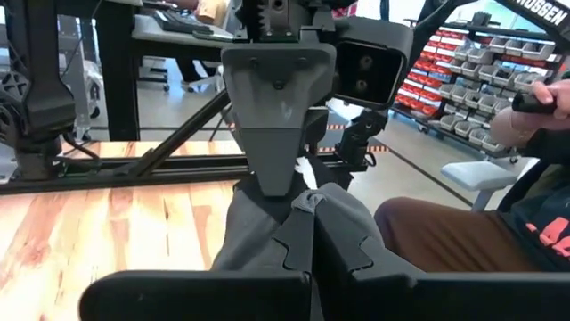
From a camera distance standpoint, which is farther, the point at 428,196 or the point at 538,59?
the point at 538,59

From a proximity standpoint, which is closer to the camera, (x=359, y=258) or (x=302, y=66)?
(x=359, y=258)

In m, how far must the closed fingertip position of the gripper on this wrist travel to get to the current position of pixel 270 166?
0.037

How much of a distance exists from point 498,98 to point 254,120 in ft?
12.099

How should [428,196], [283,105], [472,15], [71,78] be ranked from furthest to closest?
[472,15] → [428,196] → [71,78] → [283,105]

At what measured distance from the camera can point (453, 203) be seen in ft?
7.104

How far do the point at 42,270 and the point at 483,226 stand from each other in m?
0.857

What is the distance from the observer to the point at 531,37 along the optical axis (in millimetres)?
2744

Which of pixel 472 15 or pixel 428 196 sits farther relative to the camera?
pixel 472 15

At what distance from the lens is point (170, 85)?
3.186m

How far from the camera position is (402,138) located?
3.317 meters

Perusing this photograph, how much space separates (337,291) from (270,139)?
0.278 ft

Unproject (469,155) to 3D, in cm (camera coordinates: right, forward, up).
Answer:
(200.3, 314.3, 8.3)

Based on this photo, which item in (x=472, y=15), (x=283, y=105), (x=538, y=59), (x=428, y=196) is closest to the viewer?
(x=283, y=105)

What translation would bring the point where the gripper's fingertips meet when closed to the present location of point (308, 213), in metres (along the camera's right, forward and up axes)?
(-0.003, -0.020, 0.003)

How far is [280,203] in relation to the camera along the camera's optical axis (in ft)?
0.424

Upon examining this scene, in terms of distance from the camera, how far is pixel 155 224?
17.20 inches

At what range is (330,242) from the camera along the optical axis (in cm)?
7.4

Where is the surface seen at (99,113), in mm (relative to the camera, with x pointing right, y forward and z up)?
(-1527, 2324, 402)

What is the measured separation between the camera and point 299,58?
0.148 metres

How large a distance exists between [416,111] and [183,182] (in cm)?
375.9

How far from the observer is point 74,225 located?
0.407 metres

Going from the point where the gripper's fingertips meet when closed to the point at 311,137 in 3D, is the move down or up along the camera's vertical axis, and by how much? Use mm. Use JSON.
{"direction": "up", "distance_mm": 36}

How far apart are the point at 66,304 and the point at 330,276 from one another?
0.363m

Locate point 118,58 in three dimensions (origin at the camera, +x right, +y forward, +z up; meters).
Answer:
(-0.474, 0.800, 0.293)

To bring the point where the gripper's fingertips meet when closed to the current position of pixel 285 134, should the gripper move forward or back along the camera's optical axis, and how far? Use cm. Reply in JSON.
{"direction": "forward", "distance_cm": 3.3}

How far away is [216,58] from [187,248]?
67.0cm
